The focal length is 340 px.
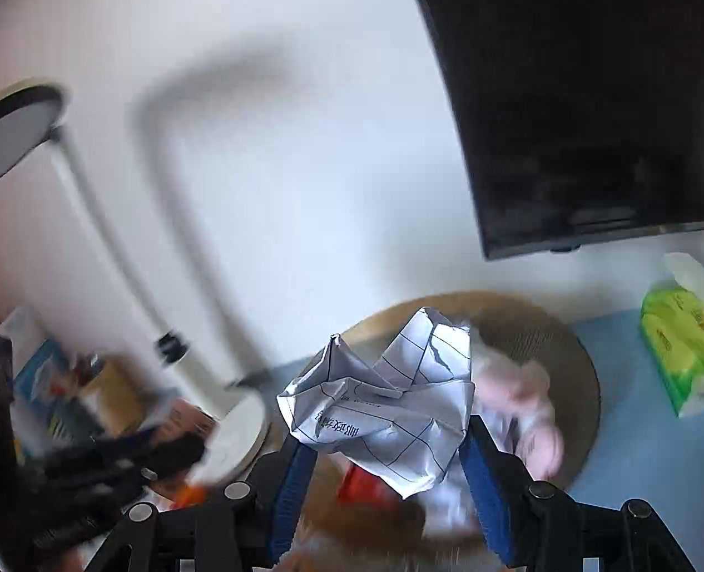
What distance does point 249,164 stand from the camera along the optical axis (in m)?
0.30

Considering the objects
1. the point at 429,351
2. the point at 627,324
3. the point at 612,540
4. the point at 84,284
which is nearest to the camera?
the point at 612,540

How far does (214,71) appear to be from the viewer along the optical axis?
258mm

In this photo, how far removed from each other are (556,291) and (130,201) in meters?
0.47

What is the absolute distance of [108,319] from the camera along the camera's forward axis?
400 mm

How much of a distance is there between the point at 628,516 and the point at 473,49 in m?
0.23

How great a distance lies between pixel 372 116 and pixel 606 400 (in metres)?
0.34

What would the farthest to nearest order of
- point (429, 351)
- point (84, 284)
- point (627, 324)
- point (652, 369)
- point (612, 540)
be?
1. point (84, 284)
2. point (627, 324)
3. point (652, 369)
4. point (429, 351)
5. point (612, 540)

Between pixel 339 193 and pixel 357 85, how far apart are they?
0.10m

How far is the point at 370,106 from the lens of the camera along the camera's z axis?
0.869 feet

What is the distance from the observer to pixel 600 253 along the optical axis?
291mm

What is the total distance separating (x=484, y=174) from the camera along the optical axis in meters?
0.20

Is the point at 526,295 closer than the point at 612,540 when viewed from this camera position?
No

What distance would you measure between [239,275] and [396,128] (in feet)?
0.70

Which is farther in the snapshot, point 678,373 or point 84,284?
point 84,284

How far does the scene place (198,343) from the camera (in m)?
0.41

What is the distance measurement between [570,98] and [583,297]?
0.778ft

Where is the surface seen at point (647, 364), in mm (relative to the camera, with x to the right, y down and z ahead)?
(310, 70, 259)

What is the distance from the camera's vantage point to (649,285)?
29.2 cm

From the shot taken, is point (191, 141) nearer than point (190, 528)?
No

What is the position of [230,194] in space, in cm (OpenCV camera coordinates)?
(-11.7, -9.1, 31.3)

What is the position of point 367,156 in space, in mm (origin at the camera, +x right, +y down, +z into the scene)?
(11, -113, 286)

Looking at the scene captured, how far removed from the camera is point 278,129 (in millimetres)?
281
